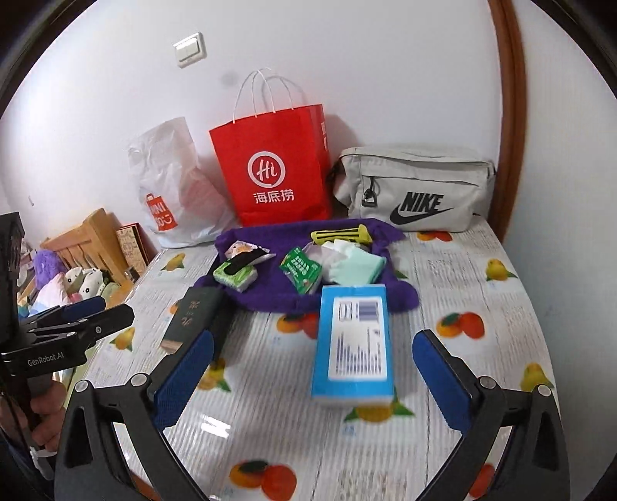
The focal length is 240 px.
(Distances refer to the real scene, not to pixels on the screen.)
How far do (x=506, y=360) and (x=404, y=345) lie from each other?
0.169 m

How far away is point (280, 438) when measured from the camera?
9.00 inches

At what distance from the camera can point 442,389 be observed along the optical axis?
0.254 ft

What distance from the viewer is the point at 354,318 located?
11.17 inches

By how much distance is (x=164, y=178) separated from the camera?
427 millimetres

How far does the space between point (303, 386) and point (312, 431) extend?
0.065 meters

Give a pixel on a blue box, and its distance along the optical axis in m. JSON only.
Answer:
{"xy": [353, 343], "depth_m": 0.259}

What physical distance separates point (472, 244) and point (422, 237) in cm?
11.8

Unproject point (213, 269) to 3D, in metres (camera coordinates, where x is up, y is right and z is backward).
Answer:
(-0.015, -0.200, -0.445)

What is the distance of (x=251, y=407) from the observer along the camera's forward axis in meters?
0.265

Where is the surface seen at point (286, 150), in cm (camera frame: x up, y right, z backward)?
(22.3, -5.5, -43.6)

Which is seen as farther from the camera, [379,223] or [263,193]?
[263,193]

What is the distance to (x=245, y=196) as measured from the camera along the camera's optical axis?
1.725 ft

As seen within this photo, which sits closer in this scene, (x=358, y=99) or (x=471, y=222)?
(x=358, y=99)

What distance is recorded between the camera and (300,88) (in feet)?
1.462

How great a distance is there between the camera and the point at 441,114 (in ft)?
1.421

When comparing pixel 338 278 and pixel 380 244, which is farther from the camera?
pixel 380 244

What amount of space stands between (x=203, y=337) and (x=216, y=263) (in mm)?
390
